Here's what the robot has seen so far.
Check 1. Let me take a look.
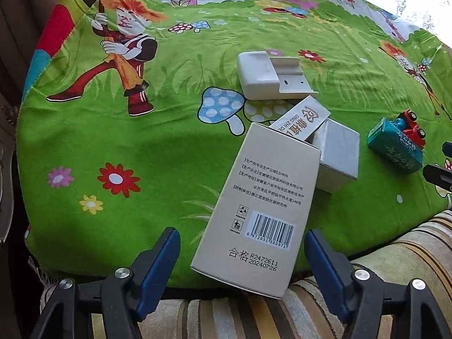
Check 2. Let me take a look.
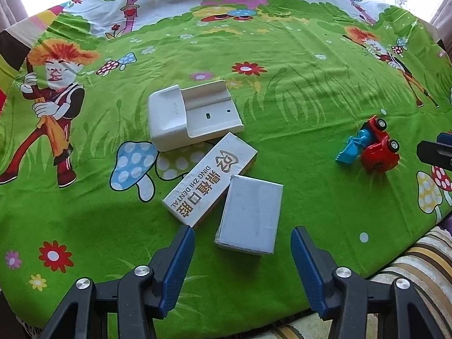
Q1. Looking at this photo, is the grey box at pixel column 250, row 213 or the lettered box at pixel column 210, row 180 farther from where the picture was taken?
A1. The lettered box.

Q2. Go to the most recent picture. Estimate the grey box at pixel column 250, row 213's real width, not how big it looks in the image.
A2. Approx. 3.4 centimeters.

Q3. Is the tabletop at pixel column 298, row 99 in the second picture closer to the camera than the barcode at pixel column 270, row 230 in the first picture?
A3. No.

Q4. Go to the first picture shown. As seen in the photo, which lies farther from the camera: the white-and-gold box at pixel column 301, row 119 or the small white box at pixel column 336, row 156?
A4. The white-and-gold box.

